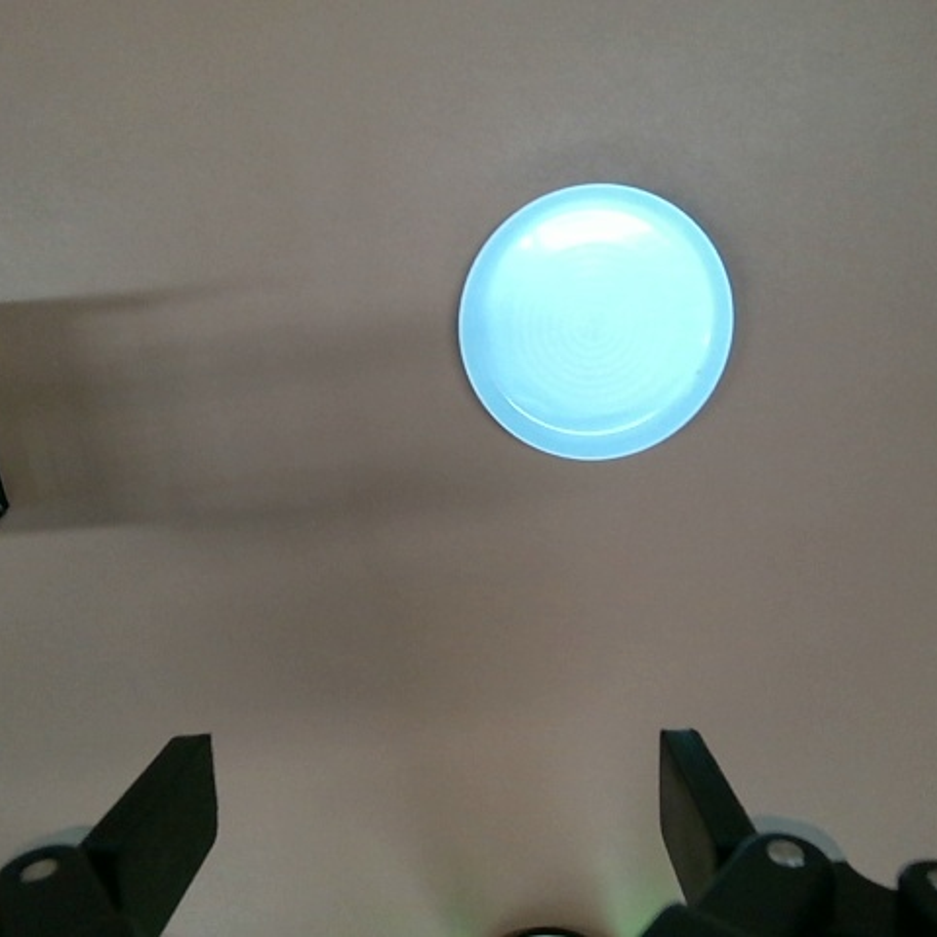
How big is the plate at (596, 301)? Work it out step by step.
True size ~ 18.7 cm
Opposite edges: (596, 184), (596, 459)
Apparent size = 459 - 184 = 275 px
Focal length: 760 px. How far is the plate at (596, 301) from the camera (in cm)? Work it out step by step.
Distance from the camera = focal length * true size / apparent size = 760 * 18.7 / 275 = 51.7 cm
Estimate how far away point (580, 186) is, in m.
0.502
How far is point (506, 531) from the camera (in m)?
0.575
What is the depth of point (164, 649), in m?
0.611
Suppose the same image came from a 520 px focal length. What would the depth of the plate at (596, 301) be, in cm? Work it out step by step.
Distance from the camera = focal length * true size / apparent size = 520 * 18.7 / 275 = 35.4 cm
